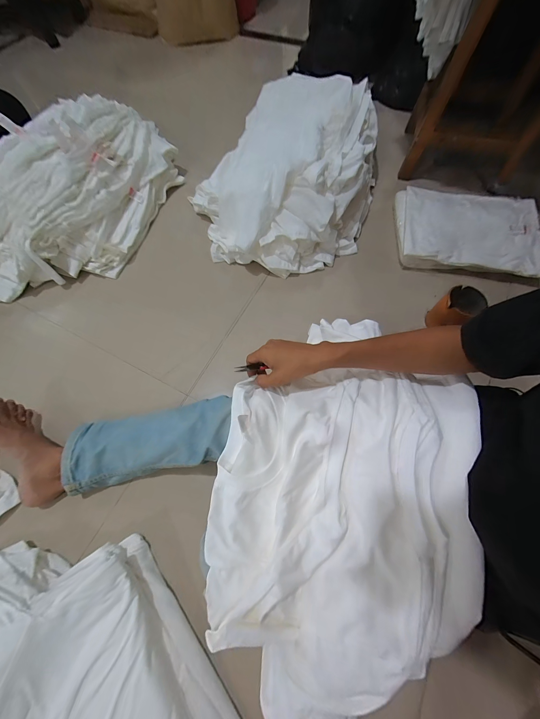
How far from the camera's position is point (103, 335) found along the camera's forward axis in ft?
2.147

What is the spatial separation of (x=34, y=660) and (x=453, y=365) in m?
0.707

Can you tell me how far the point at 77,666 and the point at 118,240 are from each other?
86.7 cm

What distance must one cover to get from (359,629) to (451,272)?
797 millimetres

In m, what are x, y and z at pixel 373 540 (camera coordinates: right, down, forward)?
(0.134, 0.235, 0.329)

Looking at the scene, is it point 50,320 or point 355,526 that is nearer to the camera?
point 355,526

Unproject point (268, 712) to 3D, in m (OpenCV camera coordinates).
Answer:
(-0.003, 0.495, 0.355)

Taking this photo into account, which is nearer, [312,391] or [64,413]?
[312,391]

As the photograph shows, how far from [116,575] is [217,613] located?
18.0cm

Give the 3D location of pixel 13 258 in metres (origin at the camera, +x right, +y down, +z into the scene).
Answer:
(-0.675, -0.266, 0.668)

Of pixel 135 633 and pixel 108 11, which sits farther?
pixel 108 11

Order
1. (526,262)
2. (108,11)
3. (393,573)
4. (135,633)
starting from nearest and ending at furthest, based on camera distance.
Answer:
(393,573) < (135,633) < (526,262) < (108,11)

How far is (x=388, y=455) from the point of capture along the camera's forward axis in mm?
349

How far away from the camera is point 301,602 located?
0.339 m

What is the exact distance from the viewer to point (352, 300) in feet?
2.350

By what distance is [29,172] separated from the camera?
644 mm

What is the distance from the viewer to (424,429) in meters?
0.347

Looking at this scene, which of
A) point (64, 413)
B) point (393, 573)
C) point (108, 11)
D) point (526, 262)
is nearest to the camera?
point (393, 573)

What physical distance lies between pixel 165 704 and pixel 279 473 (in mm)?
346

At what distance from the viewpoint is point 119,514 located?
1.600ft

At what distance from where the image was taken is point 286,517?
36.0 cm

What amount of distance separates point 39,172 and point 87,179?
10.2 cm

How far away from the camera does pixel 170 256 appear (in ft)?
2.717
